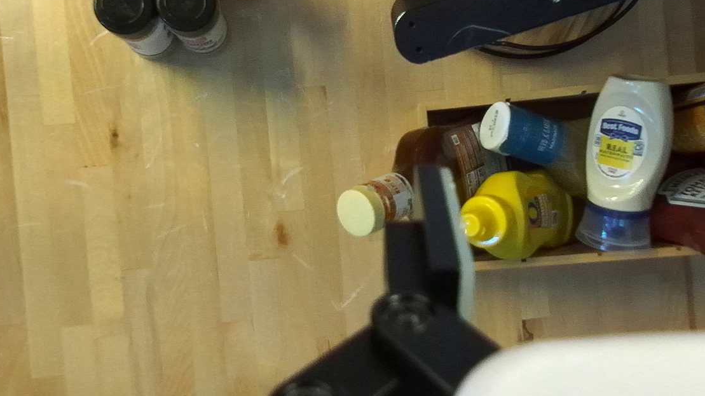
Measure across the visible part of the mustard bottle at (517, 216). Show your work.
Physical span ~ 7.1 cm
Edges: (509, 171), (526, 258)
Apparent span = sqrt((526 - 509)**2 + (258 - 171)**2) = 89 px
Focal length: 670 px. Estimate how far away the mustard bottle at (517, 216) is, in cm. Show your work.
Distance = focal length * physical span / apparent span = 670 * 7.1 / 89 = 53.4 cm
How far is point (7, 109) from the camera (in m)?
0.593
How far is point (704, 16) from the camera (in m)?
0.662
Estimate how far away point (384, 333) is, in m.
0.111
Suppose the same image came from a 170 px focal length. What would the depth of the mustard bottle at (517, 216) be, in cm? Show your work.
Distance = focal length * physical span / apparent span = 170 * 7.1 / 89 = 13.6 cm
